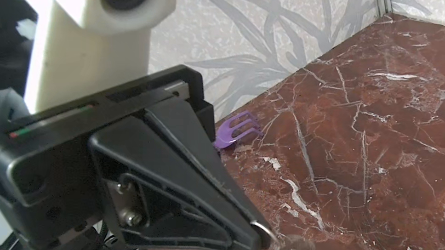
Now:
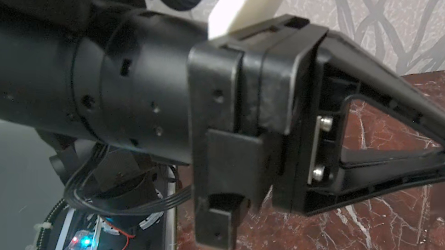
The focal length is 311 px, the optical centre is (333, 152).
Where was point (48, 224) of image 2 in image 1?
out of view
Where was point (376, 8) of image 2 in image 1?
[272, 5]
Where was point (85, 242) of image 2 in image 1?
out of view
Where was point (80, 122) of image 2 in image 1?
moved
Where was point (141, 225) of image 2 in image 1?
out of view
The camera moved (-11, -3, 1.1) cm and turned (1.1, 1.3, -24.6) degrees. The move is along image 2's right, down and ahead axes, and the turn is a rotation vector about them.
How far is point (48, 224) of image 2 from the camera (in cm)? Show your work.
Match in image 1: out of view, so can't triangulate
Depth ≈ 38.5 cm
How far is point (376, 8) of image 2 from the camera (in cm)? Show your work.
Match in image 1: (272, 5)
Lens distortion: small, but non-square pixels can throw off triangulation
Depth ≈ 69.6 cm
